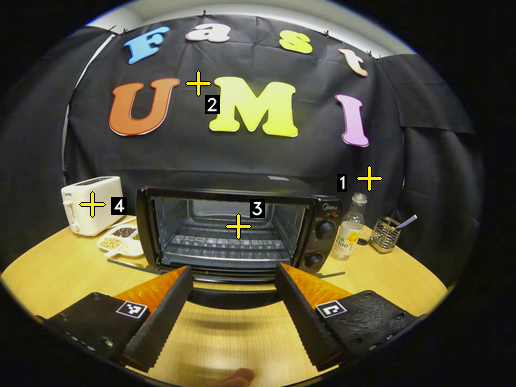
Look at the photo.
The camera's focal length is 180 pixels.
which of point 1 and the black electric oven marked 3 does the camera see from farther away point 1
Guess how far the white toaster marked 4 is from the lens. approximately 29.4 cm
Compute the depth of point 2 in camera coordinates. approximately 53.3 cm
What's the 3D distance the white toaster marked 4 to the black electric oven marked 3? approximately 41.1 cm
